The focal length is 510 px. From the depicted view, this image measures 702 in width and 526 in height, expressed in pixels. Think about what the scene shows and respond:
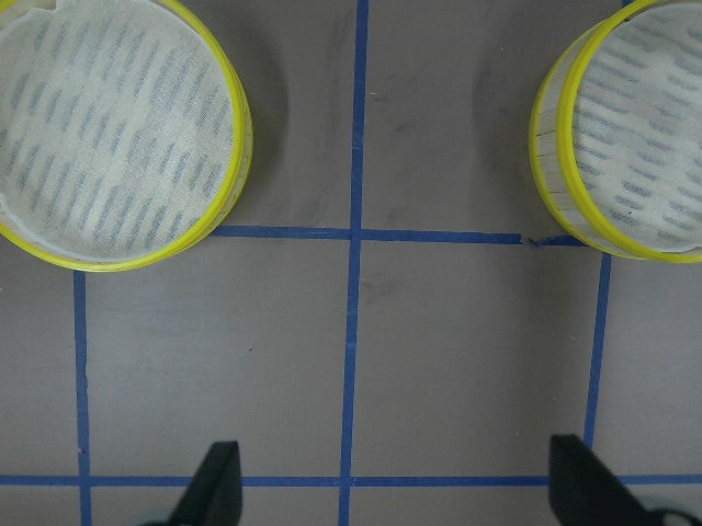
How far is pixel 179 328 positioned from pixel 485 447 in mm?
310

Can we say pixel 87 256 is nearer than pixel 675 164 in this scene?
Yes

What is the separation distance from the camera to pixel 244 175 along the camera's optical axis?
426 millimetres

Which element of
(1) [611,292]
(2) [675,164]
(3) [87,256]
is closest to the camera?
(3) [87,256]

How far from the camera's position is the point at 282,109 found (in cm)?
44.0

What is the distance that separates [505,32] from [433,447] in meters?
0.387

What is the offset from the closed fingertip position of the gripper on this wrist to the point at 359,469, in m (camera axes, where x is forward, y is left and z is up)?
(0.325, 0.009, -0.141)

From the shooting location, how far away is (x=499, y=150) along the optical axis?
456 millimetres

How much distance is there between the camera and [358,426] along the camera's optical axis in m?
0.479

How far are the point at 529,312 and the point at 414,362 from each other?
0.118 m

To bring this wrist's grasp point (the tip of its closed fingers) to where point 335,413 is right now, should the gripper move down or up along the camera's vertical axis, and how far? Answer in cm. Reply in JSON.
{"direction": "down", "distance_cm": 8.5}

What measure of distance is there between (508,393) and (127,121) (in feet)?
1.358

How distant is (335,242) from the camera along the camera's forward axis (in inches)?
17.99

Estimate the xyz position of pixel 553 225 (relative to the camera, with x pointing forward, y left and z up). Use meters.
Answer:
(0.468, -0.181, 0.032)

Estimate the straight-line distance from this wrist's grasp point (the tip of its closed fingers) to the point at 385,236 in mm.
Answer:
311

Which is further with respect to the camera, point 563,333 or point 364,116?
point 563,333

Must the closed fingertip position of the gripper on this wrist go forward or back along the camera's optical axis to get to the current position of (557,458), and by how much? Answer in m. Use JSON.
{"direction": "back", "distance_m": 0.020}

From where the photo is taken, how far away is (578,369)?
48.6 cm

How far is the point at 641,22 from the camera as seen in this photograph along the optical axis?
0.423 m

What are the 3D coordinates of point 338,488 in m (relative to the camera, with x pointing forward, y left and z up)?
(0.486, 0.018, -0.219)

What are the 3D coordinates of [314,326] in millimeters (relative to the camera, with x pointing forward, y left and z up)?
(465, 40, -61)

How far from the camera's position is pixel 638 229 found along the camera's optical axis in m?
0.446

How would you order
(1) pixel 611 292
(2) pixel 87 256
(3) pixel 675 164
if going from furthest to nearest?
(1) pixel 611 292, (3) pixel 675 164, (2) pixel 87 256

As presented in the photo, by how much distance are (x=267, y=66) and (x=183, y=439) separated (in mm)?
347

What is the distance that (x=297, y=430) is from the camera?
0.477m

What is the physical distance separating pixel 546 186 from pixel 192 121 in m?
0.304
